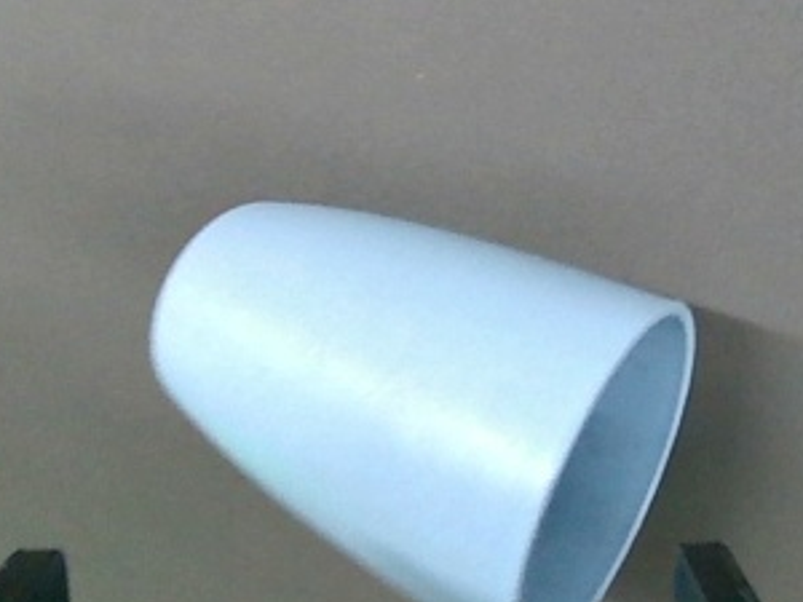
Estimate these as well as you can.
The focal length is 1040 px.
From the image, the width of the cup is estimated at 0.069 m.
The distance between the lens and the cup is 0.183 m.
Measured along its longest side, the cup is about 0.114 m.
